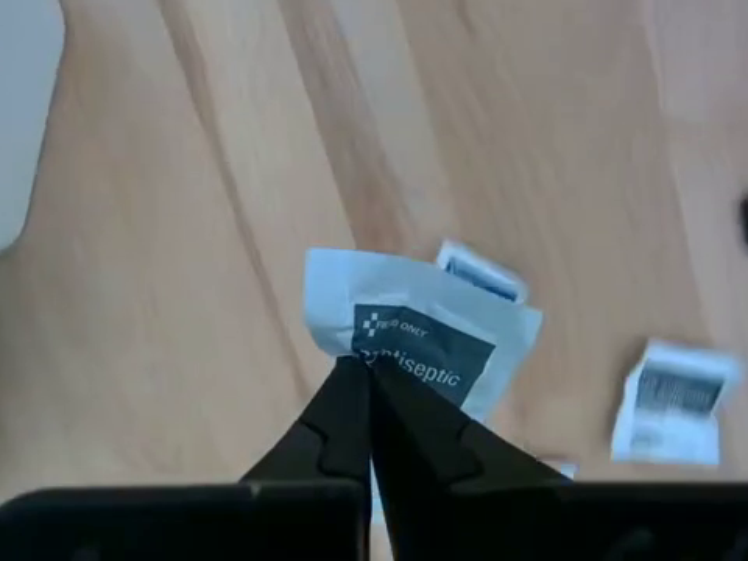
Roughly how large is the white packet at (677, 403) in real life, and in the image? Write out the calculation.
Actual size ≈ 5.5 cm
Edges: (663, 461), (691, 348)
Size in the image = √((691 − 663)² + (461 − 348)²) = 116 px
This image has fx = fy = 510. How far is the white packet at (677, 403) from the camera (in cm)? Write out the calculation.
Distance = focal length × actual size / size in the image = 510 × 5.5 / 116 = 24.2 cm
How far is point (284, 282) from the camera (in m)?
0.225
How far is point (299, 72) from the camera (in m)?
0.210
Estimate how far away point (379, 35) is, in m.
0.206
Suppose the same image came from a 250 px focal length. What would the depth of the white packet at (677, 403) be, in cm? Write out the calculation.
Distance = focal length × actual size / size in the image = 250 × 5.5 / 116 = 11.9 cm
